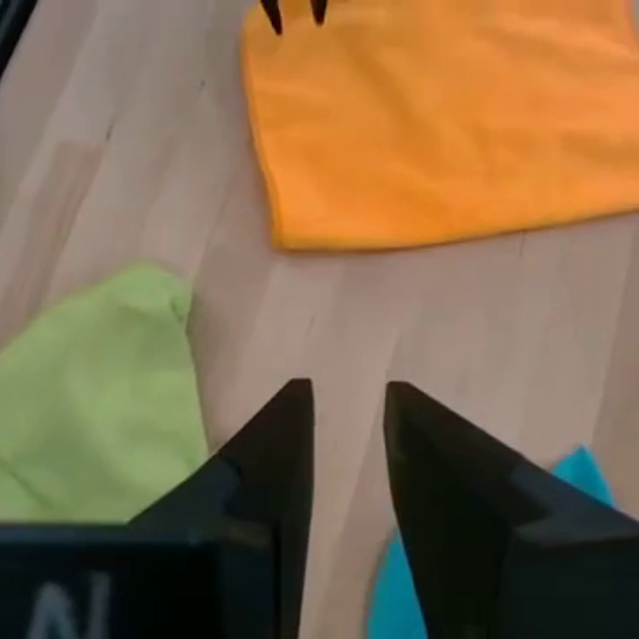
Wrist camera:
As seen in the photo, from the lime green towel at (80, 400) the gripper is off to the right.
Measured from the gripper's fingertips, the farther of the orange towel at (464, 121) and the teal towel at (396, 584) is the orange towel.
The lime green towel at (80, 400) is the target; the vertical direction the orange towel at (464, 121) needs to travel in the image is down.
